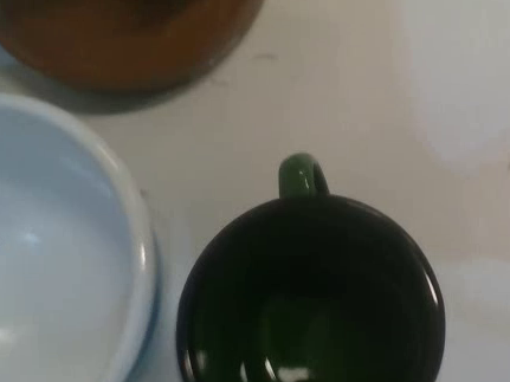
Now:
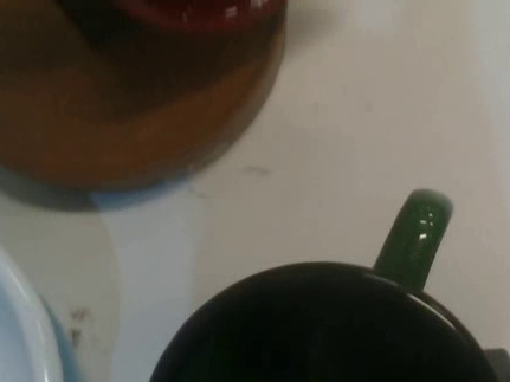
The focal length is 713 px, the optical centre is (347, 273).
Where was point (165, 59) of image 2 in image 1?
out of view
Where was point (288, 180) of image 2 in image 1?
[293, 60]
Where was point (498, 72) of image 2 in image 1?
out of view
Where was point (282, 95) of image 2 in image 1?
out of view
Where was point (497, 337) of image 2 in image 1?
[485, 161]
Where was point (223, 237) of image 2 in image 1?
[246, 115]
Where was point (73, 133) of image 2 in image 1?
[110, 44]
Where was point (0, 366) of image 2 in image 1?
[83, 243]
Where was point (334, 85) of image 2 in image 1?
out of view
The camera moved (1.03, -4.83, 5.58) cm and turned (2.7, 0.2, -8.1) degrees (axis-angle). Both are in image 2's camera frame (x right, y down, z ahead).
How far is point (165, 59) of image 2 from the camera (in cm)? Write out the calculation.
Same point in image 1: out of view, so can't triangulate
Depth by eye ≈ 27.6 cm
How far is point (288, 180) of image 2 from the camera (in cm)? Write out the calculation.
Same point in image 1: (293, 60)
Lens distortion: small
Without the rotation = (293, 60) rotated by (-2.7, -0.2, 8.1) degrees = (319, 90)
Parallax in y = 90 - 180 = -90 px
Pixels from centre = 90 - 273 = -183 px
Depth = (focal length * move down - pixels from centre * move ahead) / parallax = (713 * (-4.83) - (-183) * 5.58) / (-90) = (-3443.79 - (-1021.14)) / (-90) = -2422.65 / (-90) = 26.9 cm
